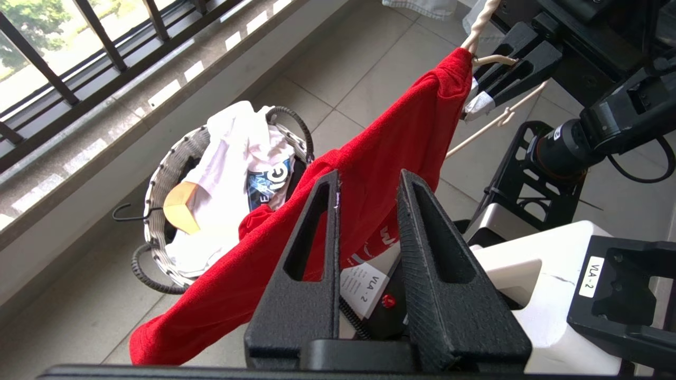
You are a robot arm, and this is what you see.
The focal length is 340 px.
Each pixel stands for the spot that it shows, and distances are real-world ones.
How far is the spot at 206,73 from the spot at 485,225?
77.5 centimetres
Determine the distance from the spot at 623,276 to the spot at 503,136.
107.9 centimetres
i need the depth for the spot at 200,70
88.9 centimetres
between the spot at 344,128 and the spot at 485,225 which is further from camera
the spot at 344,128
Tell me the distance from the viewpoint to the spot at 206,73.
90.2 centimetres
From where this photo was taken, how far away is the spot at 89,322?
86.1 centimetres
